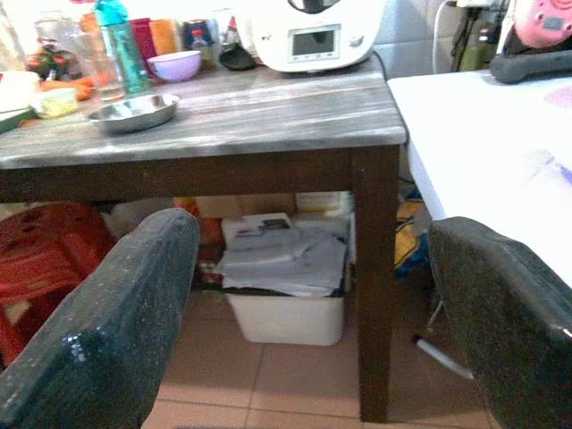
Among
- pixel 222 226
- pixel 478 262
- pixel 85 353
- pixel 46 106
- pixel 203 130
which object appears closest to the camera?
pixel 85 353

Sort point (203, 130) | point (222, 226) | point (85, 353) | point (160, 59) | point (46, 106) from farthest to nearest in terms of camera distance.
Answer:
point (222, 226) > point (160, 59) > point (46, 106) > point (203, 130) > point (85, 353)

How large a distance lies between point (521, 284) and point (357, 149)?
16.30 inches

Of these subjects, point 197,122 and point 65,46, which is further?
point 65,46

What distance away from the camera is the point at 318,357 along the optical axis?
0.995 meters

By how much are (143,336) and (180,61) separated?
96.8cm

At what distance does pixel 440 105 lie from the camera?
52.0cm

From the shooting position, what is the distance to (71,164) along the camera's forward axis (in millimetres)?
529

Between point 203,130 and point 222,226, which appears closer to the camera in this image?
point 203,130

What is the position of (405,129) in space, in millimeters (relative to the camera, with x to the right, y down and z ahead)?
(152, -103, 466)

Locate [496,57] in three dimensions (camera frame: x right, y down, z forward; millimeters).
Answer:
(346, -250, 599)

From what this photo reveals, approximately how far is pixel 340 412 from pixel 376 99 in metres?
0.719

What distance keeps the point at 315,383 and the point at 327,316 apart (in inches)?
6.77

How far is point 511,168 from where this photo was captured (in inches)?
12.78

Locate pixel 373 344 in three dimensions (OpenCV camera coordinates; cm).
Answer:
(16.4, 25.7, 68.9)

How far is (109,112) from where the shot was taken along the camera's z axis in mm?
645

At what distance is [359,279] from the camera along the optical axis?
1.974ft

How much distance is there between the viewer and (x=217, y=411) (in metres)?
0.907

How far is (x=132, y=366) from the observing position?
63mm

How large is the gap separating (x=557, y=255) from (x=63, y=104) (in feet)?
2.882

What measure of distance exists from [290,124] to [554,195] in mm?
321

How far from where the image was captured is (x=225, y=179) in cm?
52.6

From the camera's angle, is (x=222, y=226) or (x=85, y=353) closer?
(x=85, y=353)
